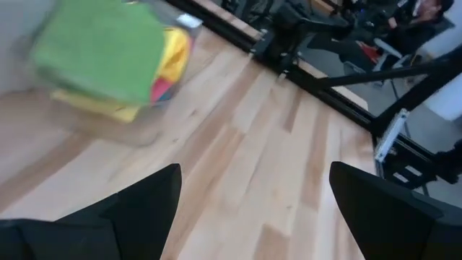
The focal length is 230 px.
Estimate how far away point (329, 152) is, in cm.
53.4
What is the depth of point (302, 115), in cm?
58.8
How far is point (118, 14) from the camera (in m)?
0.313
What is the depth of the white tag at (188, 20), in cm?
39.4
